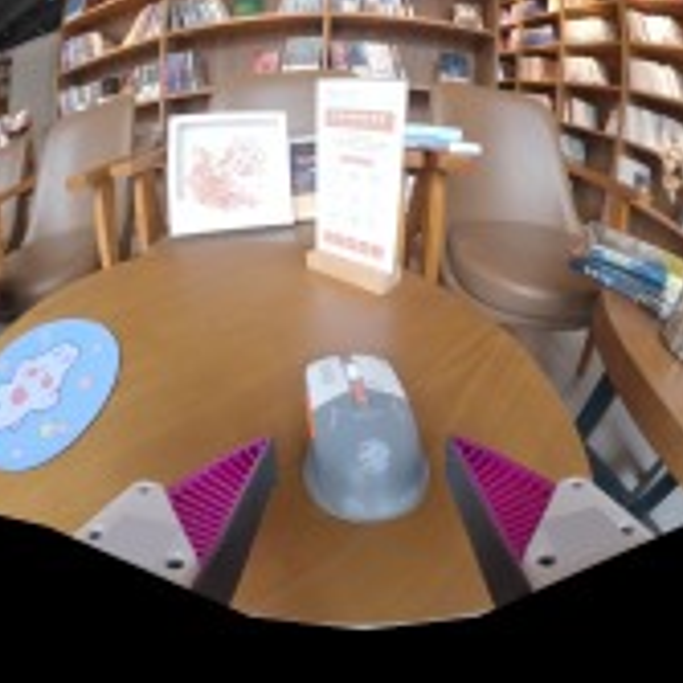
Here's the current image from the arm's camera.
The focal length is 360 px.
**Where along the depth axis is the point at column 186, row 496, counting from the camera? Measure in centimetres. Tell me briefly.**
About 10.2 cm.

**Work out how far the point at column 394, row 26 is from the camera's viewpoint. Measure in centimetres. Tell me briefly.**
It's 129.2 cm away.

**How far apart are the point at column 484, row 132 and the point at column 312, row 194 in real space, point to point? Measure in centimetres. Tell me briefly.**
It comes to 53.0 cm.

